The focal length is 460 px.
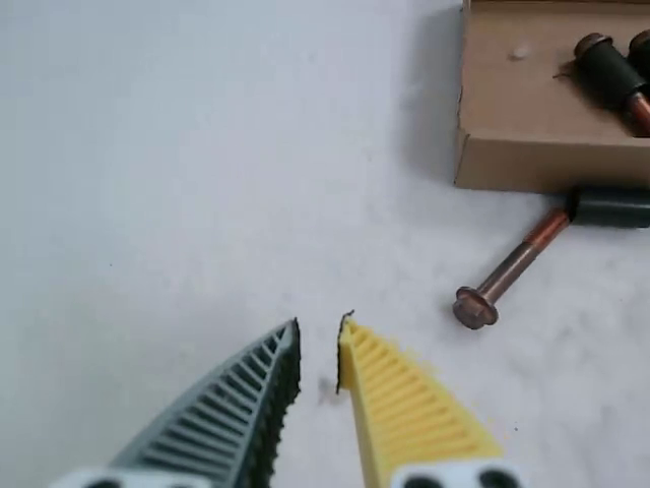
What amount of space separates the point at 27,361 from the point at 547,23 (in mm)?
370

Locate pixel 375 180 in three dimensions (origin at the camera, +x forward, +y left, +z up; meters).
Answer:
(0.264, -0.029, 0.037)

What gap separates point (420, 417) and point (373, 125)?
0.717 feet

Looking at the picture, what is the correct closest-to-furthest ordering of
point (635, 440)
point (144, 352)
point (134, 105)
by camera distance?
point (635, 440) < point (144, 352) < point (134, 105)

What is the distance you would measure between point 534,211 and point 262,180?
0.154m

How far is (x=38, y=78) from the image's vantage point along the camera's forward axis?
1.258ft

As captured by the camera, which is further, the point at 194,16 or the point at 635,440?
the point at 194,16

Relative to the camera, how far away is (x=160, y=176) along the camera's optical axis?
302 millimetres

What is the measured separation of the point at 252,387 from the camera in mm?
102

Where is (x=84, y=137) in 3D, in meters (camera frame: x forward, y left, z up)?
(0.336, 0.175, 0.078)

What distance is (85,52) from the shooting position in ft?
1.268

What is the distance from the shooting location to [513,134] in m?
0.201

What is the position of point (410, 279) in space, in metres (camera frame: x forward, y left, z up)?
(0.229, -0.043, -0.017)

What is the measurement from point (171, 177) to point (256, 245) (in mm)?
85

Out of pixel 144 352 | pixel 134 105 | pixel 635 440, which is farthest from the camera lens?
pixel 134 105

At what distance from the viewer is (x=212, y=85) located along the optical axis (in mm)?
334

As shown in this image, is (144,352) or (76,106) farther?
(76,106)

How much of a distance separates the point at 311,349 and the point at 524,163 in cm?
13.4

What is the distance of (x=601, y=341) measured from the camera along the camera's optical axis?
198 millimetres

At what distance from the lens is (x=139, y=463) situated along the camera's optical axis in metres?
0.081

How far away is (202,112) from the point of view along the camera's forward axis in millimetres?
323

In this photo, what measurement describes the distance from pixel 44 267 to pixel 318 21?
25.3 centimetres

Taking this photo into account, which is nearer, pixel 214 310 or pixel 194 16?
pixel 214 310
